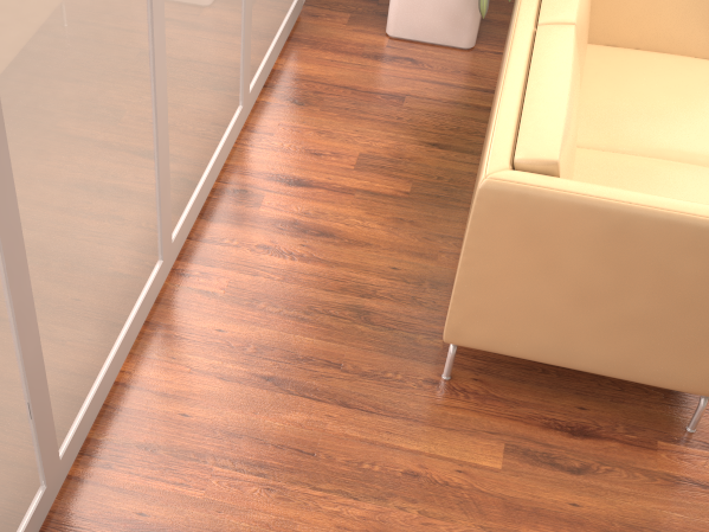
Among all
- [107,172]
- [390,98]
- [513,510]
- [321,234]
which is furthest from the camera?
[390,98]

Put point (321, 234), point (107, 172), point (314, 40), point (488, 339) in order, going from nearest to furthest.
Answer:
point (107, 172) < point (488, 339) < point (321, 234) < point (314, 40)

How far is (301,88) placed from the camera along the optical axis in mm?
4739

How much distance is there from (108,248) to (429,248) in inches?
54.5

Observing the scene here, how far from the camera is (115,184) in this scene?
2.96 meters

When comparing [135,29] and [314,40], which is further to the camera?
[314,40]

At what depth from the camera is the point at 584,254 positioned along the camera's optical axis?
304 centimetres

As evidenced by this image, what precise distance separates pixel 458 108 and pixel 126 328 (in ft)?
6.67

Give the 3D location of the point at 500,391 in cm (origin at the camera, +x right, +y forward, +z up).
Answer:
(47, 345, -41)

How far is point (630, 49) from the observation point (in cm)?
440

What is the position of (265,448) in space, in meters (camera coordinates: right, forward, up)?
(-0.27, 3.16, -0.56)

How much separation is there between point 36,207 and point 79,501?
97cm

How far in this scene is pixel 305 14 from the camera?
5248 mm

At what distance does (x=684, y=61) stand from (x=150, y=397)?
2.50 metres

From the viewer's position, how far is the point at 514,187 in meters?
2.96

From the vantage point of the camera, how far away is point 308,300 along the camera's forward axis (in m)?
3.69

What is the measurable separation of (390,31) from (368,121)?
2.43 feet

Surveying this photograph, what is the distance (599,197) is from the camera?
294 centimetres

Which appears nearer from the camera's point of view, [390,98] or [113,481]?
[113,481]

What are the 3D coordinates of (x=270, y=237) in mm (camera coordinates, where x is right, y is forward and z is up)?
(-315, 3933, 105)

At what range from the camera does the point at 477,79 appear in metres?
4.92

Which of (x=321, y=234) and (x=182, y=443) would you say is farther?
(x=321, y=234)

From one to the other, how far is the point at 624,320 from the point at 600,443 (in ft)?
1.40
